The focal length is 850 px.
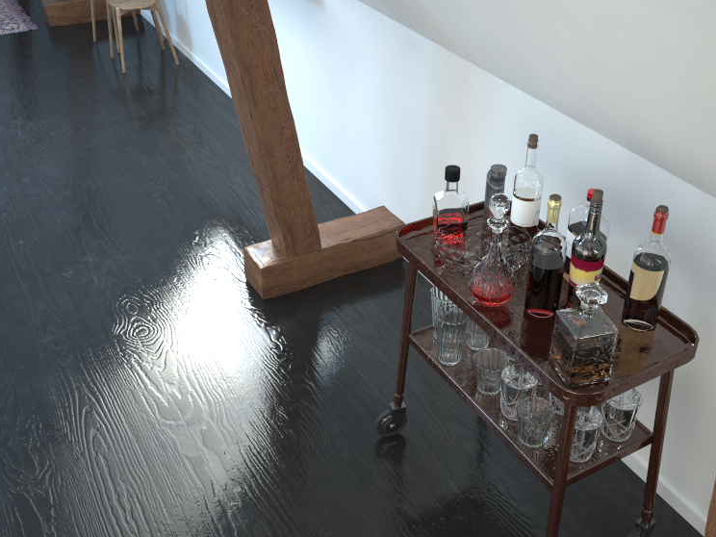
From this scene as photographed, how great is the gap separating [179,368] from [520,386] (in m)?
1.28

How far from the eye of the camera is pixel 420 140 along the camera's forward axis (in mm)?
3105

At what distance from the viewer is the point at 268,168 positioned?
2.97 m

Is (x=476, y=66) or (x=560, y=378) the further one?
(x=476, y=66)

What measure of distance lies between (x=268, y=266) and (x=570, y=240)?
142cm

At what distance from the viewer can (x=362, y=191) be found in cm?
367

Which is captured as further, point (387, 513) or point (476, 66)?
point (476, 66)

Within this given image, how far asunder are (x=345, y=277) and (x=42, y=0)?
12.2 ft

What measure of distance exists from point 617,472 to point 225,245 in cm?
182

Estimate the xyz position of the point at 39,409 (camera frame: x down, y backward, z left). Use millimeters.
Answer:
(445, -2779, 1004)

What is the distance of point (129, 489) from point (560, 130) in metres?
1.60

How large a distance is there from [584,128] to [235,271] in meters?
1.62

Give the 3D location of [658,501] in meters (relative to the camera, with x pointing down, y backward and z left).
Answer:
(0.67, -2.41, -0.86)

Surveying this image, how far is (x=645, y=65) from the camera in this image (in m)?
1.59

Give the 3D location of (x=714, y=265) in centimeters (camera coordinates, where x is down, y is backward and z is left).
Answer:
(-1, -201, -86)

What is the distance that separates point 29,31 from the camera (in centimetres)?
578

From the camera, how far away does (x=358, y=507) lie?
2.42 meters

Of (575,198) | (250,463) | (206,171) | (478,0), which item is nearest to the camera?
(478,0)

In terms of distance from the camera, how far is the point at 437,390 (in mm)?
2818

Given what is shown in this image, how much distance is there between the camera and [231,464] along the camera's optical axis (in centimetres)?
257

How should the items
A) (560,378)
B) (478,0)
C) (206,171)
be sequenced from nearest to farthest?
(560,378) < (478,0) < (206,171)

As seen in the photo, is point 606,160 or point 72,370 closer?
point 606,160

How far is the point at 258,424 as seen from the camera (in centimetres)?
270
